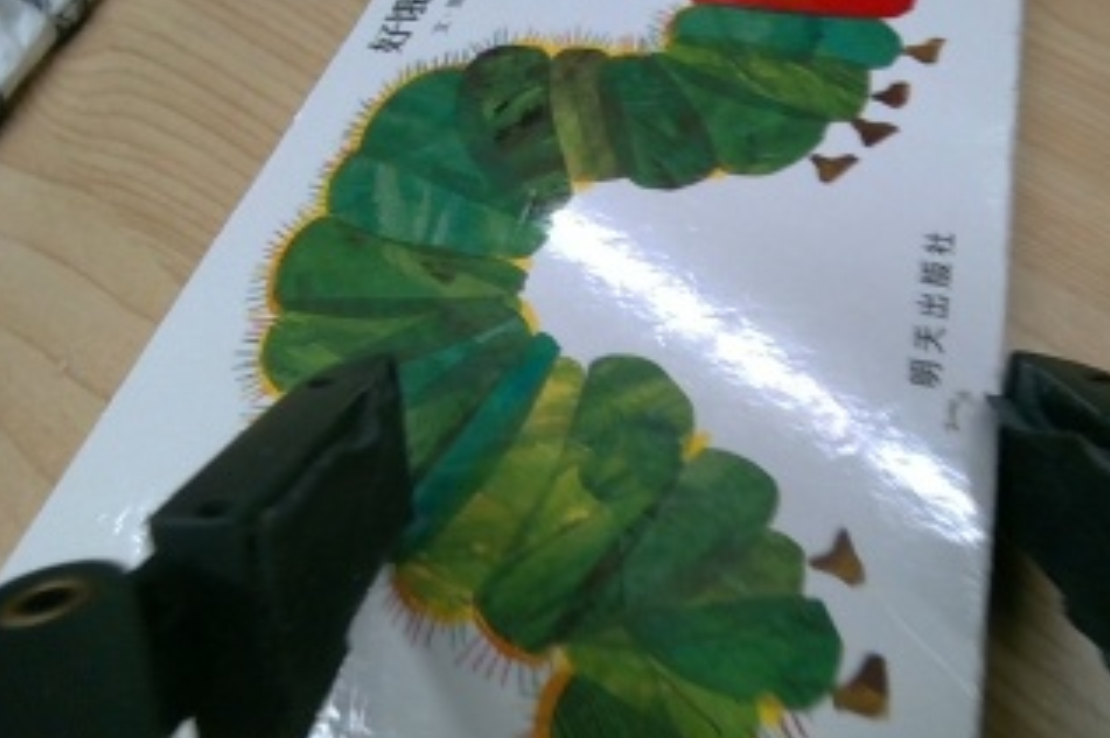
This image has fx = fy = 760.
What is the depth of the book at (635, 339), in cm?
11.2
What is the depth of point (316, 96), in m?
0.155
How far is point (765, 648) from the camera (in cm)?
8.1
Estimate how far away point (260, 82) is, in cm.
17.4
